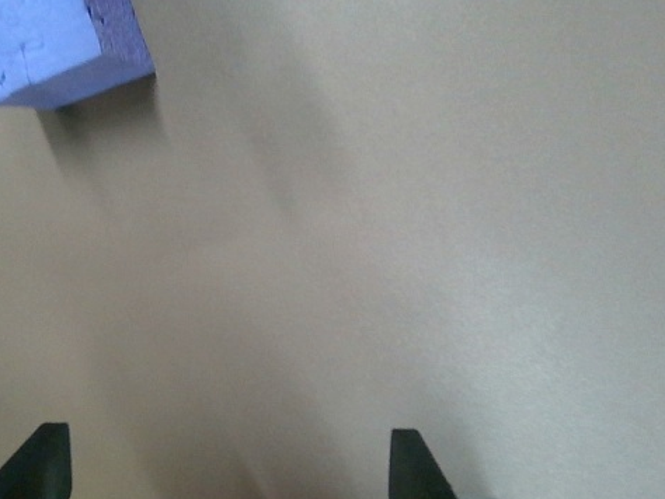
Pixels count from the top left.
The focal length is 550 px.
The horizontal and vertical correction to target the purple block is 8.3 centimeters to the left and 15.5 centimeters up.
The axial distance from the jaws to the purple block is 7.1 centimeters.
